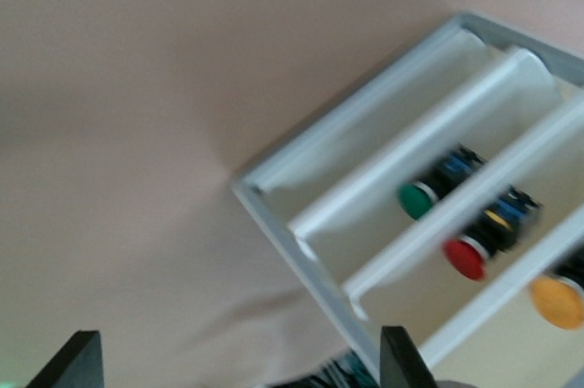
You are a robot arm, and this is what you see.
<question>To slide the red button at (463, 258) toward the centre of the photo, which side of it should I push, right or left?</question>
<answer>Right.</answer>
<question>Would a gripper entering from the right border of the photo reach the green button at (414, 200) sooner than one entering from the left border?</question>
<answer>Yes.</answer>
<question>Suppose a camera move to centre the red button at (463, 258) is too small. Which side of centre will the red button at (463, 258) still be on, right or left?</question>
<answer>Right.</answer>
